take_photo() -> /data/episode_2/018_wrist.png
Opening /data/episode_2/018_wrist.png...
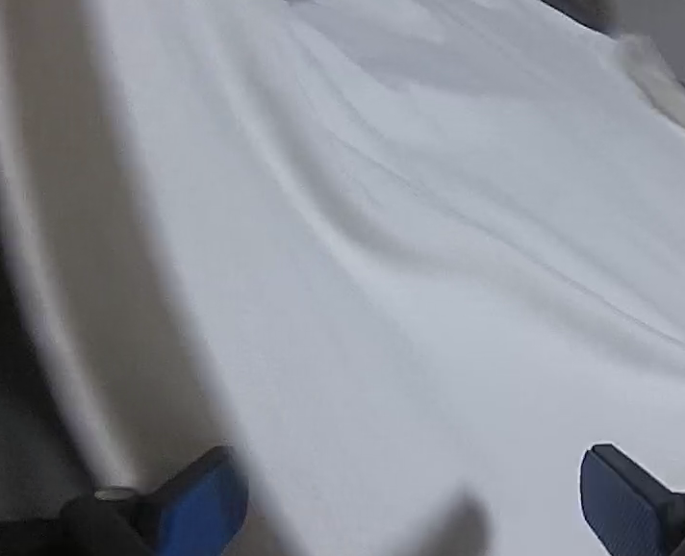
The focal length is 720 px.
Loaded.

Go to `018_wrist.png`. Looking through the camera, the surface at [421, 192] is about 26.4 centimeters away.
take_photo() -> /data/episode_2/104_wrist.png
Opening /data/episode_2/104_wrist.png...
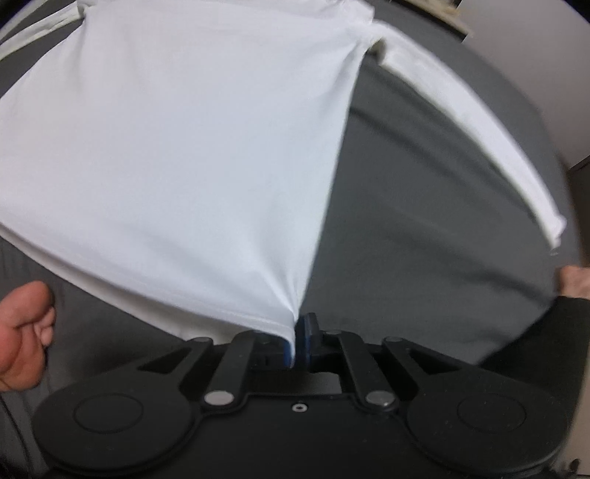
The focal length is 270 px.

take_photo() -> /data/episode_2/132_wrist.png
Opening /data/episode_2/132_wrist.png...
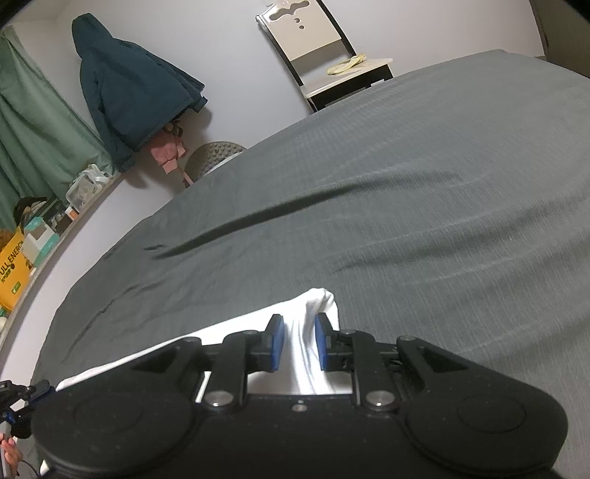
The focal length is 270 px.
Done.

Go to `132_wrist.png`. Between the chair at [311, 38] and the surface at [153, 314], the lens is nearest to the surface at [153, 314].
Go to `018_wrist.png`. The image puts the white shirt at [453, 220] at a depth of 25.9 centimeters.
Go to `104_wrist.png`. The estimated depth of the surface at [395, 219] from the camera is 20.7 centimeters.
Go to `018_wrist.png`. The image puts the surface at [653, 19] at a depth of 156.8 centimeters.
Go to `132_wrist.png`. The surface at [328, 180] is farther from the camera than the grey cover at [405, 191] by 6.7 centimeters.
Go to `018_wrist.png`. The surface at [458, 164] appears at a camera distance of 29.9 centimeters.
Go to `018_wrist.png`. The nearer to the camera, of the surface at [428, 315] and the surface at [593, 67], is the surface at [428, 315].
